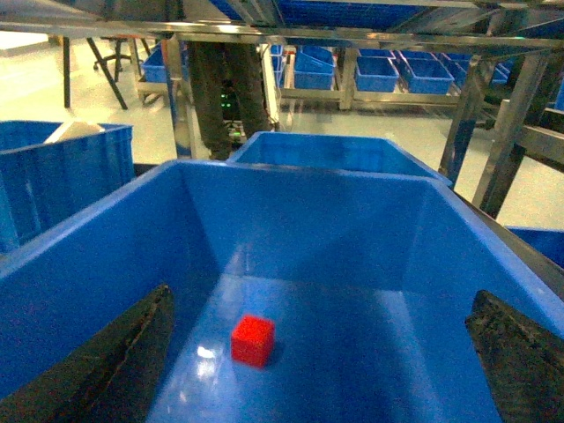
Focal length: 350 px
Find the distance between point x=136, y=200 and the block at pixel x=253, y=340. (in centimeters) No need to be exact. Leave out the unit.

19

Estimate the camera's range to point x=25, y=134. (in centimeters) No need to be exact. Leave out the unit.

87

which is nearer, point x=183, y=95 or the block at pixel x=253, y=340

block at pixel x=253, y=340

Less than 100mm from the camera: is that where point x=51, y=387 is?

yes

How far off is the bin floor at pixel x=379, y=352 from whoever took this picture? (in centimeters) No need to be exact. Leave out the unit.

40

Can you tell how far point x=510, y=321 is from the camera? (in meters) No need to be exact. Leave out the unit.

0.09

